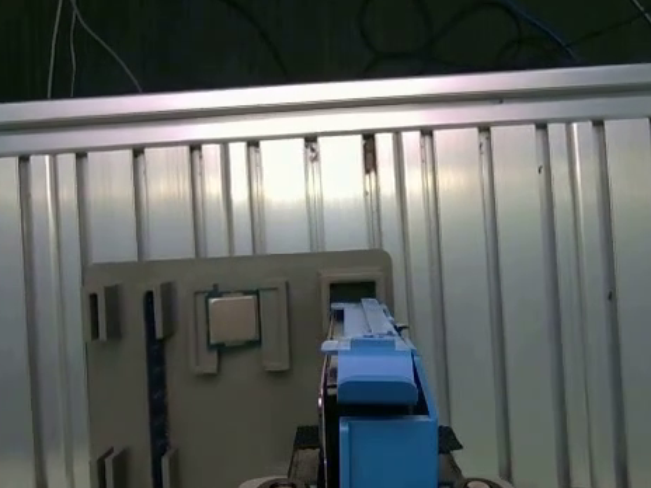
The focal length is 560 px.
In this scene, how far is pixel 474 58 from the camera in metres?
1.225

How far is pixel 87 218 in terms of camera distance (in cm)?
39.1

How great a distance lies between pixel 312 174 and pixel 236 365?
140mm

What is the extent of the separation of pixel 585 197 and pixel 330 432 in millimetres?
319

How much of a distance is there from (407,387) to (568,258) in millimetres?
306

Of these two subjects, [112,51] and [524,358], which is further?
[112,51]

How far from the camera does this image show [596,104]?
0.380 m

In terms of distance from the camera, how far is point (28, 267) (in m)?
0.390

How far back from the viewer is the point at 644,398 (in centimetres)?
37.9

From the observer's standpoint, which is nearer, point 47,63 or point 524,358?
point 524,358

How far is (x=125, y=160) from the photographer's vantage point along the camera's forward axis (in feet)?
1.272

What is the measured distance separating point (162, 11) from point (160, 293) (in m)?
1.068

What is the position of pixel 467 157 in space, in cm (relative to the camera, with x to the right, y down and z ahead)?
(9.9, -6.0, 38.4)

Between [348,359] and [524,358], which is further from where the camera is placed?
[524,358]

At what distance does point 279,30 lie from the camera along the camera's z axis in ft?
4.027

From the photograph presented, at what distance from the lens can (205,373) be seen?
0.374 meters

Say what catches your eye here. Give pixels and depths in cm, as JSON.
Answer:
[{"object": "small square silver chip", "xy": [233, 320], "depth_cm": 36.7}, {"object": "ribbed aluminium table", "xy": [591, 317], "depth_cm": 38.2}, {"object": "grey moulded plastic plate", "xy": [129, 373], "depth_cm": 37.8}]

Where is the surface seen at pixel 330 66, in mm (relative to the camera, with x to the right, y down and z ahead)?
(11, -393, 1227)
